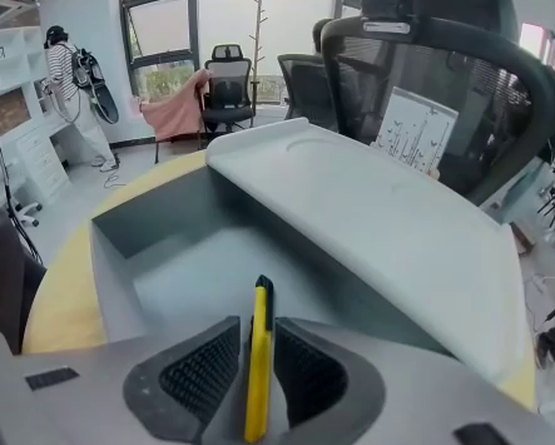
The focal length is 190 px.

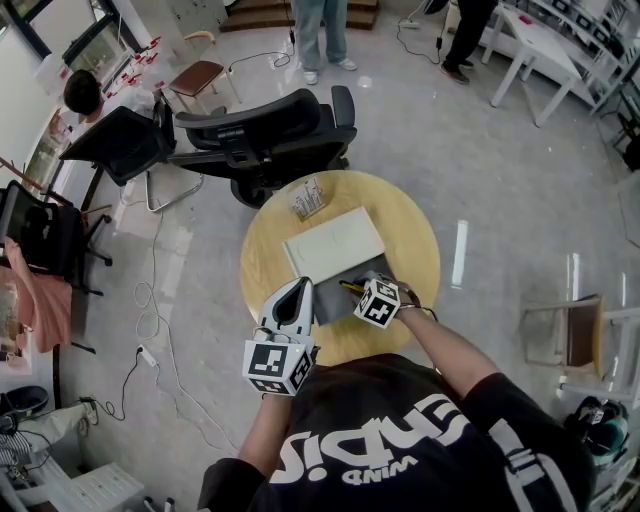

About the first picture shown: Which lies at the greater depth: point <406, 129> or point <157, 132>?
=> Point <157, 132>
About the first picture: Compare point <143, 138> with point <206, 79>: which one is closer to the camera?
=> Point <206, 79>
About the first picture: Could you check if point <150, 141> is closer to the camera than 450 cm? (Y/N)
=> Y
